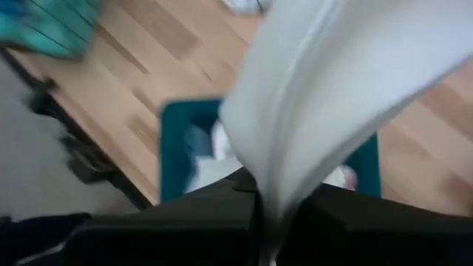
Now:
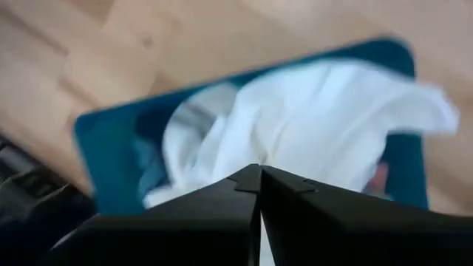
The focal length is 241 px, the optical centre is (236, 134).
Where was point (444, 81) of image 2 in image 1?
[391, 131]
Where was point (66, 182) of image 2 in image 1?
[115, 166]
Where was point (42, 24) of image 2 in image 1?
[138, 54]
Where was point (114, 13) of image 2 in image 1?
[191, 57]
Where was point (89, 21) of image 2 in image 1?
[172, 58]
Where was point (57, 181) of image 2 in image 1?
[109, 162]
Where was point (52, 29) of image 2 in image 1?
[144, 58]
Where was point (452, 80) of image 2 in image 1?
[396, 131]
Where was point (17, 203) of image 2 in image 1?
[84, 168]
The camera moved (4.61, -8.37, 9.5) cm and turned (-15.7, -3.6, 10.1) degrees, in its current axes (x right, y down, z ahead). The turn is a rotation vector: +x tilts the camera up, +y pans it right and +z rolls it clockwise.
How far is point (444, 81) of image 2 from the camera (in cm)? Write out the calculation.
Match in image 1: (391, 131)
Lens distortion: small
With the camera's turn undone = (391, 131) rotated by (15.7, 3.6, -10.1) degrees = (414, 29)
Shift in y = 29 - 81 = -52 px
Pixels from centre = 29 - 134 = -105 px
Depth = (focal length * move down - pixels from centre * move ahead) / shift = (241 * (-8.37) - (-105) * 9.5) / (-52) = (-2017.17 - (-997.5)) / (-52) = -1019.67 / (-52) = 19.6 cm
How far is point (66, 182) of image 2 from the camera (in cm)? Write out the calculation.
Match in image 1: (115, 166)
Lens distortion: small
With the camera's turn undone = (115, 166) rotated by (15.7, 3.6, -10.1) degrees = (136, 119)
Shift in x = 136 - 66 = 70 px
Pixels from centre = 136 - 236 = -100 px
Depth = (focal length * move right - pixels from centre * move ahead) / shift = (241 * 4.61 - (-100) * 9.5) / 70 = (1111.01 - (-950)) / 70 = 2061.01 / 70 = 29.4 cm
